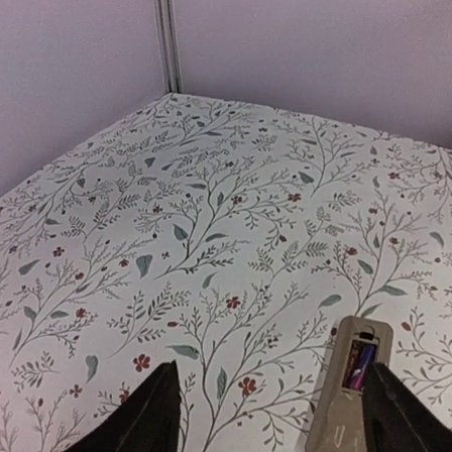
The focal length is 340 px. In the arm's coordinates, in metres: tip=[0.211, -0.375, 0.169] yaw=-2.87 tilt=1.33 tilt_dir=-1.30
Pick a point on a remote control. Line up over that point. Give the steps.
Remote control: at (349, 402)
Where the gripper would land: below the picture
Offset right in the picture ≈ 0.058 m
Offset up in the picture ≈ 0.040 m
Picture right, in the arm's axes = (cos(yaw), sin(yaw)) = (cos(-2.87), sin(-2.87)) = (-0.963, -0.268)
Picture up, in the arm's axes = (-sin(yaw), cos(yaw)) = (0.268, -0.963)
Move = offset right * picture right + offset up * picture up = 0.058 * (-0.963, -0.268) + 0.040 * (0.268, -0.963) = (-0.045, -0.054) m
Target = tip + move = (0.211, -0.375) + (-0.045, -0.054) = (0.166, -0.429) m
Length of the move = sqrt((-0.045)^2 + (-0.054)^2) = 0.070 m
Lined up before the move (within 0.02 m)? 0.070 >= 0.02, so no
